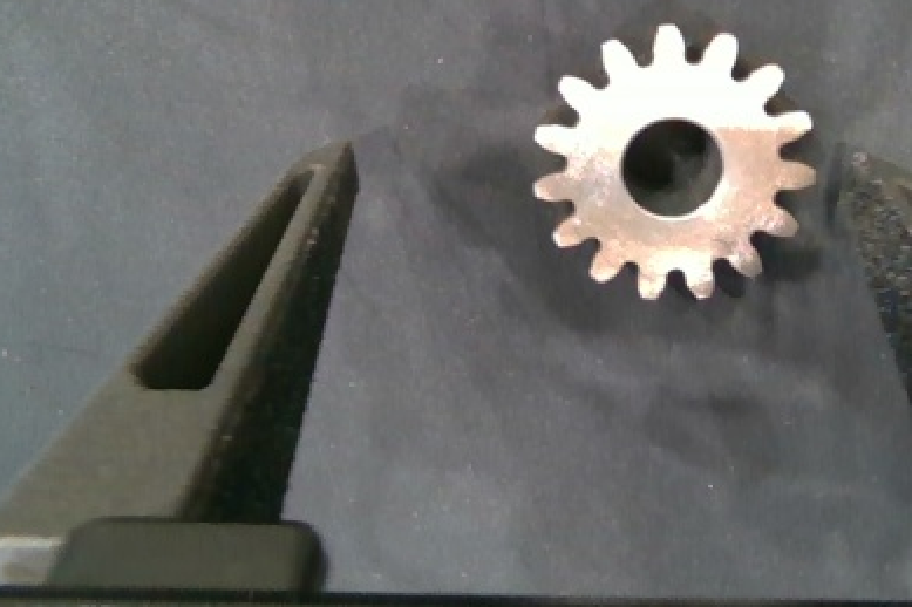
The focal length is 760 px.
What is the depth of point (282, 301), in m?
0.088
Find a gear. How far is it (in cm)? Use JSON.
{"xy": [685, 151], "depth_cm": 12.9}
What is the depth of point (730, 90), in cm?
11.1
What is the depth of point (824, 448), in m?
0.149
